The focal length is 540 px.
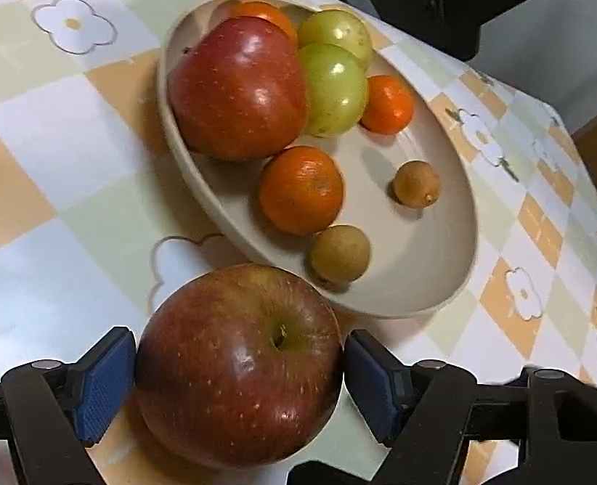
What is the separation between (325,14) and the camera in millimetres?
286

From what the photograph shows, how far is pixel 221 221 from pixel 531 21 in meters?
1.38

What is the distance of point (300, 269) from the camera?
0.784ft

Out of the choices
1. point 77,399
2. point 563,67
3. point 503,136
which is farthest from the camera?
point 563,67

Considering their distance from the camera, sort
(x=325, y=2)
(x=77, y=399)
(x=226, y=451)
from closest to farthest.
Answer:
(x=77, y=399)
(x=226, y=451)
(x=325, y=2)

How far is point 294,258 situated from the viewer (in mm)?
240

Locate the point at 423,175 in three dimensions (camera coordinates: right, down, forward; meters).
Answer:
(0.068, -0.036, 0.288)

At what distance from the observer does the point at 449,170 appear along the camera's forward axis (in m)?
0.33

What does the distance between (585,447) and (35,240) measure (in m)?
0.18

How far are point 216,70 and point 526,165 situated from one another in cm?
35.4

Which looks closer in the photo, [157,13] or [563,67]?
[157,13]

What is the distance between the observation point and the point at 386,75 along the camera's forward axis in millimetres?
317

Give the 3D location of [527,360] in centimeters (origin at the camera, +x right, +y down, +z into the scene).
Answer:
(14.7, 7.5, 31.9)

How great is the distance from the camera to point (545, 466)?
0.06m

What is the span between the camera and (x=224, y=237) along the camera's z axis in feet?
0.75

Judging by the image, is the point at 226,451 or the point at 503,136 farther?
the point at 503,136

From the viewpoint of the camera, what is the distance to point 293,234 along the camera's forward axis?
0.24 metres

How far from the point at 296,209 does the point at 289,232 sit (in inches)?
0.57

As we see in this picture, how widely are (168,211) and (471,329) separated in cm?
18.4

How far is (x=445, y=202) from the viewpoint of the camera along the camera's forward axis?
31.6cm

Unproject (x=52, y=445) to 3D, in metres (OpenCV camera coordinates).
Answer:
(-0.035, 0.030, 0.070)

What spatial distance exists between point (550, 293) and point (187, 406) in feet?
1.06
